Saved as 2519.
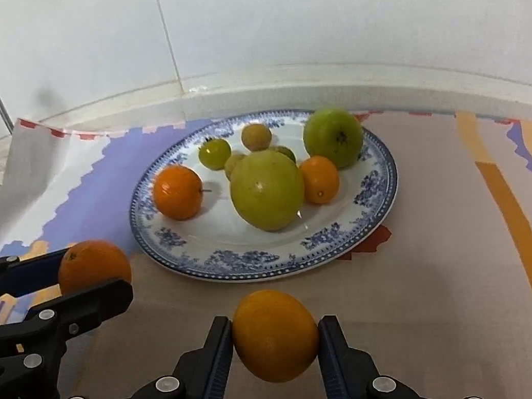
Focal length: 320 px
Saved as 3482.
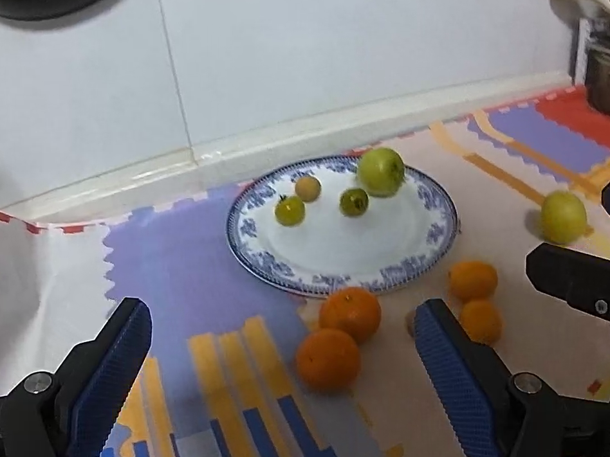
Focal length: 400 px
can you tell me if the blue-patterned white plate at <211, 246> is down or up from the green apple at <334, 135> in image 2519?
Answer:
Down.
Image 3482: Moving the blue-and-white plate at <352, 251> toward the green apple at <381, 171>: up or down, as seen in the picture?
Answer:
Up.
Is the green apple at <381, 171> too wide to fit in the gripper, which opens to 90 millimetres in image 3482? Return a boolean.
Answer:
False
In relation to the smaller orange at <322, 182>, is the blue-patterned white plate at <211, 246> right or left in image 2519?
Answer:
Left.
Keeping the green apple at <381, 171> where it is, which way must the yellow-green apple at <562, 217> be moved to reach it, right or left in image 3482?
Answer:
Left.
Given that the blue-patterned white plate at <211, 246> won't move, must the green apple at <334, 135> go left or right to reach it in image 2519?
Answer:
Left.
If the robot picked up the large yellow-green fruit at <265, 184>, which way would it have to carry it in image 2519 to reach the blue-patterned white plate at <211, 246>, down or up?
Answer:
Down.
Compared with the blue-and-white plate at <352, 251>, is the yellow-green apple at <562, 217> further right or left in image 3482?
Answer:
Right.
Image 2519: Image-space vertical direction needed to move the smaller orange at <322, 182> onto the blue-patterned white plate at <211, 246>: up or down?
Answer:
Down.
